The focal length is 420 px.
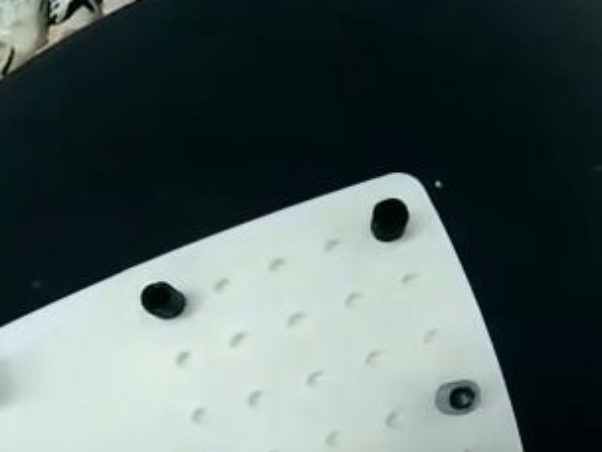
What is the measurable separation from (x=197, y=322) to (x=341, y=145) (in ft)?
0.295

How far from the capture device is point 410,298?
0.438 ft

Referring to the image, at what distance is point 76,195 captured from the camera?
173mm

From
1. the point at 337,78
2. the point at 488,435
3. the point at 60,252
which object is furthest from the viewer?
the point at 337,78

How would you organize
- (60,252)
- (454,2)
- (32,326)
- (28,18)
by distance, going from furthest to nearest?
(28,18), (454,2), (60,252), (32,326)

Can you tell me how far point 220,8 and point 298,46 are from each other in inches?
2.37

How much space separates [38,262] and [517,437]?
0.205m

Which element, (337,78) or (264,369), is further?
(337,78)

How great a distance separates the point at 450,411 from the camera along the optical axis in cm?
11.4

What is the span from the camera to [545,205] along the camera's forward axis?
15.3 cm

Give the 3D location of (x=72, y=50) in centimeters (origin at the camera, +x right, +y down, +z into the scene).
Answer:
(-13.6, -12.2, 22.3)

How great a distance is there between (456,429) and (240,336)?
0.255 ft

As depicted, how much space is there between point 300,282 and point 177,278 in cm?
4.4

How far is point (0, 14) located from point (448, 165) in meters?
0.821

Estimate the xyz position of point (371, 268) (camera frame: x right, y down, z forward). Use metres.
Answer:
(0.024, 0.014, 0.139)

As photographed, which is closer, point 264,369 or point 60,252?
point 264,369

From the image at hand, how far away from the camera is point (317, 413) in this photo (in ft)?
0.396

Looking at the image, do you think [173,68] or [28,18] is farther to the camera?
[28,18]

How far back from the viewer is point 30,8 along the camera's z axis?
0.598 metres

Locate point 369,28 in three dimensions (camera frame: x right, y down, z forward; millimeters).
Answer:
(38, -103, 199)

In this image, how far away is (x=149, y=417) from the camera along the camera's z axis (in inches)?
4.83

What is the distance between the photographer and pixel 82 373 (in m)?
0.130

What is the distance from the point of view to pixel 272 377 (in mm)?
126
